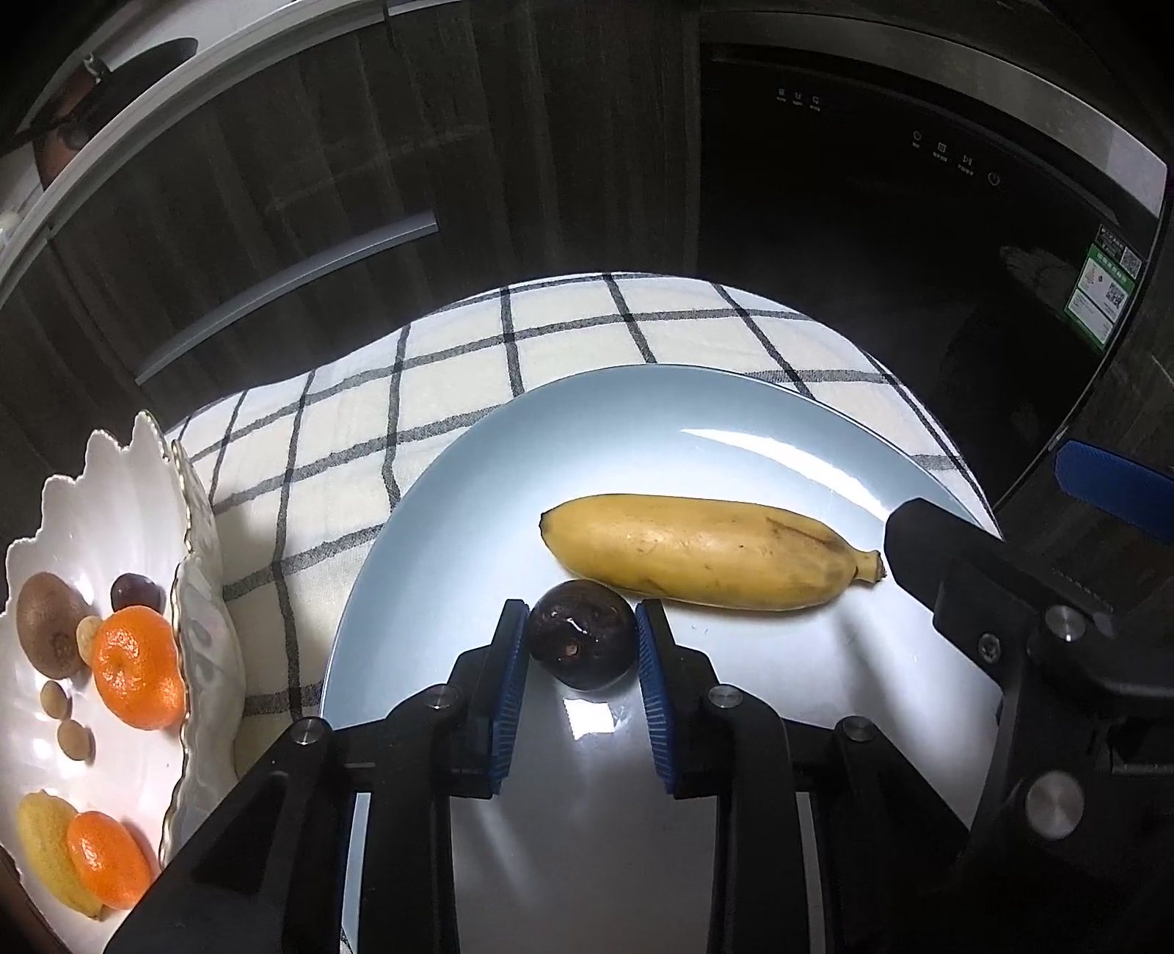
Find the dark plum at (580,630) in the image. Is the checked cloth at (303,465) to the right or left of it? left
Compared with the checked cloth at (303,465), is the banana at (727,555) on the right or the left in the picture? right
Compared with the checked cloth at (303,465), is the dark plum down or up in the picture? down
Is the dark plum less wide than 5 centimeters? Yes.
